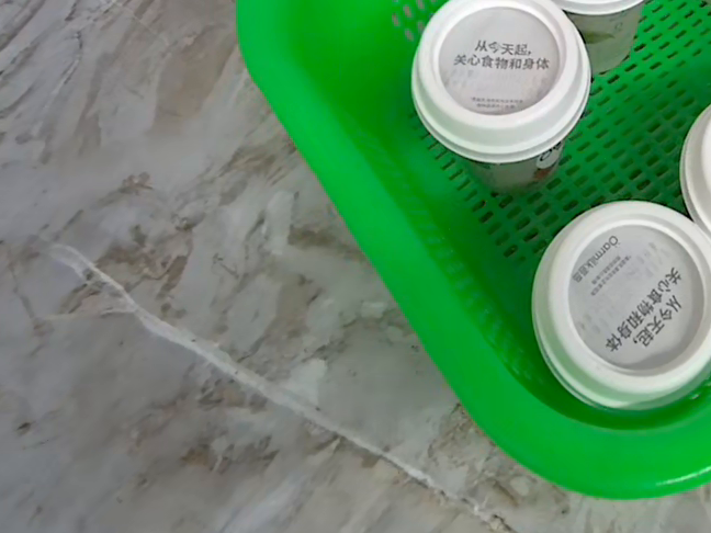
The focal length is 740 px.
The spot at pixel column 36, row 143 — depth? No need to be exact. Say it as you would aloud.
forty-two centimetres
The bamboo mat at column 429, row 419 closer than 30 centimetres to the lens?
can't see any bamboo mat
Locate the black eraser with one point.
no black eraser visible
